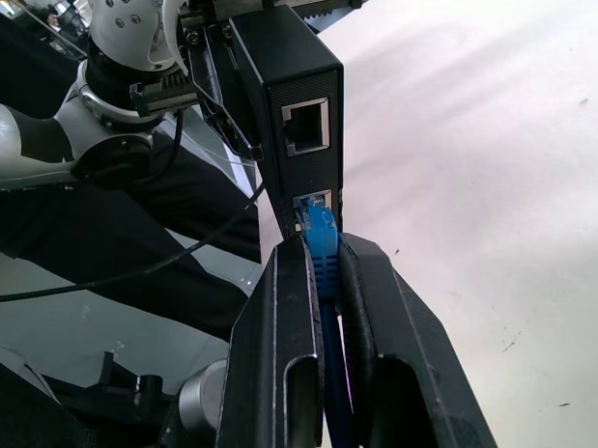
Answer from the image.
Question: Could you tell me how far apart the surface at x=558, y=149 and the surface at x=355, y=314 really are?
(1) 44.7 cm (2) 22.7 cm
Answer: 2

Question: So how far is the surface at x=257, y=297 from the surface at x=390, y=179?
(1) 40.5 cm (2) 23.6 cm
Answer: 2

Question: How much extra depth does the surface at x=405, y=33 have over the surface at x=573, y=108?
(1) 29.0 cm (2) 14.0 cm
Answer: 2

